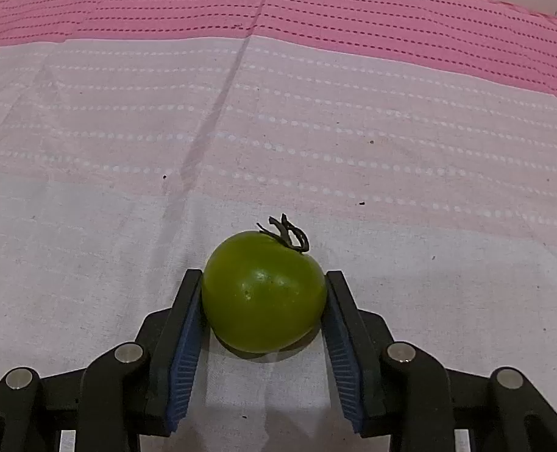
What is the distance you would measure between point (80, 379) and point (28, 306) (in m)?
0.066

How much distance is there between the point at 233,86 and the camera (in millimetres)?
190

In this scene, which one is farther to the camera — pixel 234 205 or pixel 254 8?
pixel 254 8

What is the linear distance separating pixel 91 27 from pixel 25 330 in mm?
233

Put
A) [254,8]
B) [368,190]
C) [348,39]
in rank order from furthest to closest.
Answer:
[254,8], [348,39], [368,190]

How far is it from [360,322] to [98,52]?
0.232 meters

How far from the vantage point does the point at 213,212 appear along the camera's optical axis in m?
0.145

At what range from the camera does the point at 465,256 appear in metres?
0.138

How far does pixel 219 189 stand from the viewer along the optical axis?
0.151m

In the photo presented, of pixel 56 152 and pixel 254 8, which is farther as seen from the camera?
pixel 254 8

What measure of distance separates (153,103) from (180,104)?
0.58 inches

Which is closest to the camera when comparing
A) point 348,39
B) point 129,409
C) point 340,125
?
point 129,409

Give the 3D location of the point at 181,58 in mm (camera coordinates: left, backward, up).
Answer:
(59, -207, 100)

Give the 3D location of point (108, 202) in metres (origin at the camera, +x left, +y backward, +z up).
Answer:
(0.071, -0.147, 0.009)

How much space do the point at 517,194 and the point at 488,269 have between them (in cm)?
5.0

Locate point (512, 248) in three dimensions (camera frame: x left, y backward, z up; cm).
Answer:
(-10.1, -14.0, -1.2)

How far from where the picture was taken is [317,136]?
0.561 feet

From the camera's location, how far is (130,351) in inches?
3.09

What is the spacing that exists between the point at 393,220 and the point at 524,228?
6.6cm

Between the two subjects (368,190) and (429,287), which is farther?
(368,190)

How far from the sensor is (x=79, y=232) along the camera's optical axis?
0.453 ft

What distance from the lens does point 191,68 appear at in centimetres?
20.1

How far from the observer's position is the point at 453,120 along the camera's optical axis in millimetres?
185
